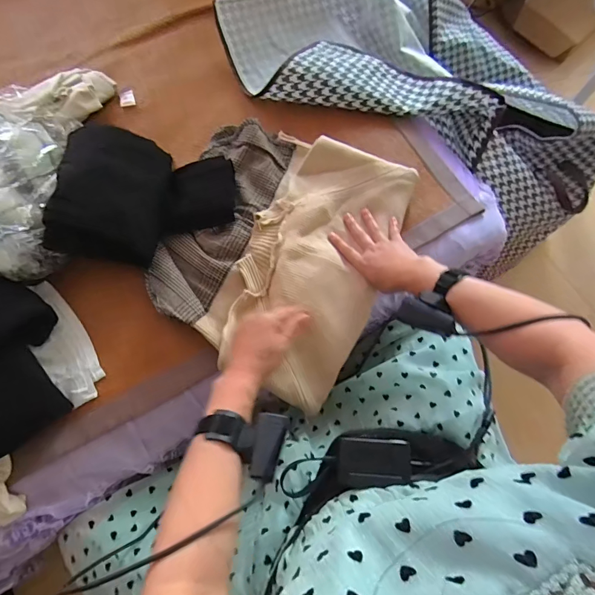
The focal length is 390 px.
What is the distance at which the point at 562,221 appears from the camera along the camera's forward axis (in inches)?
33.74

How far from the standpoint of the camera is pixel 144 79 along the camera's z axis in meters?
0.769

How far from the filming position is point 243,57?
75.0cm

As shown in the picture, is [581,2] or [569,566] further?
[581,2]

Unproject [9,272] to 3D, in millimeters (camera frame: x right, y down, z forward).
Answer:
(-417, -36, 564)

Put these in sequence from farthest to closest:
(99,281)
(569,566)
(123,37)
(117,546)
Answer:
(123,37)
(99,281)
(117,546)
(569,566)

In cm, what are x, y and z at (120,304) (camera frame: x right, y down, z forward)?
(-28.1, 1.1, 61.8)

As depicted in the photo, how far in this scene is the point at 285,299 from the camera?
0.596 metres

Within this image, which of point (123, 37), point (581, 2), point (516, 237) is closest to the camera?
point (123, 37)

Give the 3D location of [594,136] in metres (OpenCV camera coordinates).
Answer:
(0.611, -0.332, 0.802)

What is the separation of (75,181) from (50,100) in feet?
0.731

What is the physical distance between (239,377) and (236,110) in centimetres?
52.5

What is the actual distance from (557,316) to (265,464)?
0.350 metres

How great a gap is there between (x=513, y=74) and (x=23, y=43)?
110.3 centimetres

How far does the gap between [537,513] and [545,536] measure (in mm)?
15

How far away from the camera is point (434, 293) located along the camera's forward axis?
0.488m

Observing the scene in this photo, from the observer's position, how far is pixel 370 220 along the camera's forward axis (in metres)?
0.649

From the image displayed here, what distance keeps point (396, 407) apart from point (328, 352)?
0.132 m

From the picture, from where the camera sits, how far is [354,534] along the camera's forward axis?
0.284 meters

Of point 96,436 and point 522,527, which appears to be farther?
point 96,436

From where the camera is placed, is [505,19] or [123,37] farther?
[505,19]

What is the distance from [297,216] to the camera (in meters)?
0.633

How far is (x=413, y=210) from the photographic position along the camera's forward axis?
2.250 feet
